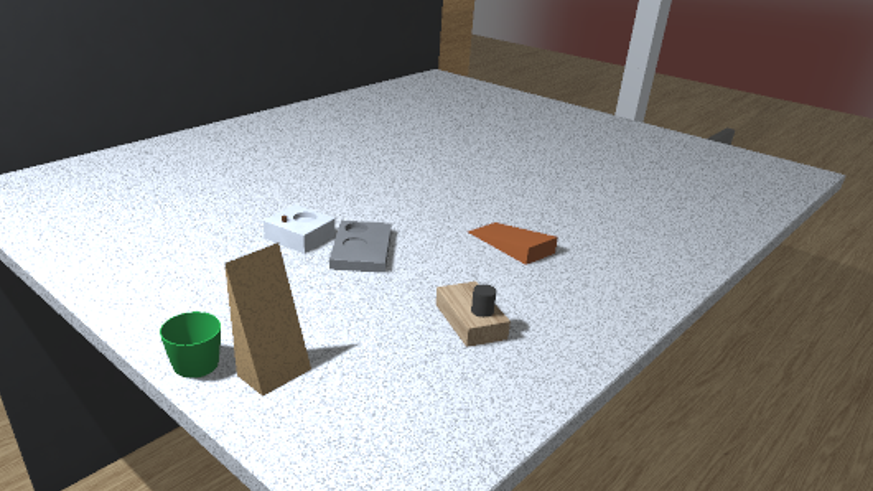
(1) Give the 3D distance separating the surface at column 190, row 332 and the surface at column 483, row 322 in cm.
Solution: 33.8 centimeters
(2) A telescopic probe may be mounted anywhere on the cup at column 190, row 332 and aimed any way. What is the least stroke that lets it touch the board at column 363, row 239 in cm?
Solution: 22.7 centimeters
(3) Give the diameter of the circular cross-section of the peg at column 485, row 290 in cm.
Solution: 2.7 centimeters
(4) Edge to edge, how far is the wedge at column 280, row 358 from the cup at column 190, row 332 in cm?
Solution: 2.1 centimeters
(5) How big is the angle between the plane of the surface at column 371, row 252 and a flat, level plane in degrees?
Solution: 2°
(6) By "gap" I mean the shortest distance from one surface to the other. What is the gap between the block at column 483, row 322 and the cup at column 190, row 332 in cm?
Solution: 27.5 centimeters
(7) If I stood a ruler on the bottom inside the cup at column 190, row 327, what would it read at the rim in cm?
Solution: 4.5 centimeters
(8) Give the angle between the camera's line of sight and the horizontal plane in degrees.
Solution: 28°
